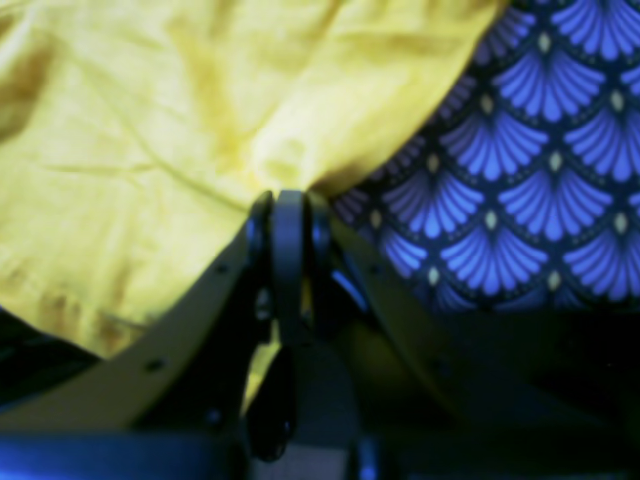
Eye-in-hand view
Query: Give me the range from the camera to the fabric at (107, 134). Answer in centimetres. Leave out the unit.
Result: 13.1
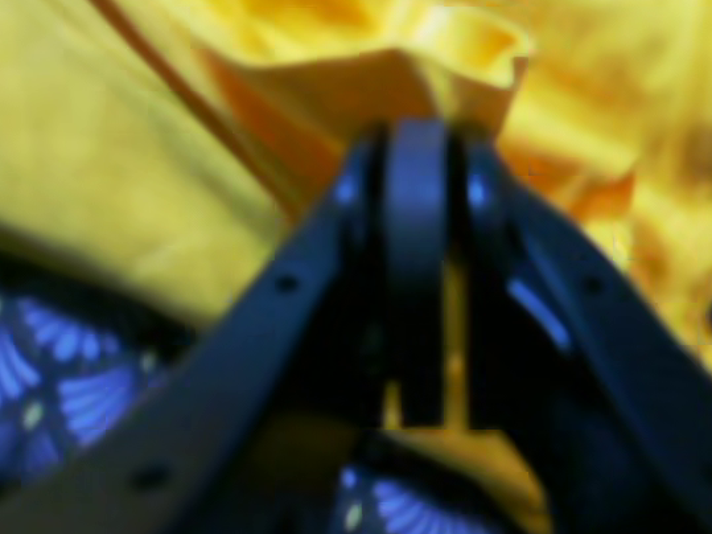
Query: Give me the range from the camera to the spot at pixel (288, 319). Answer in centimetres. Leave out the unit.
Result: 7.9
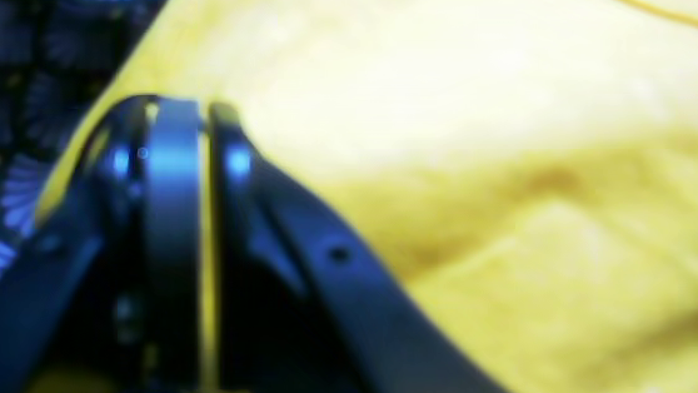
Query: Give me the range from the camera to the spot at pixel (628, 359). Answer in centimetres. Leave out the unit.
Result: 12.7
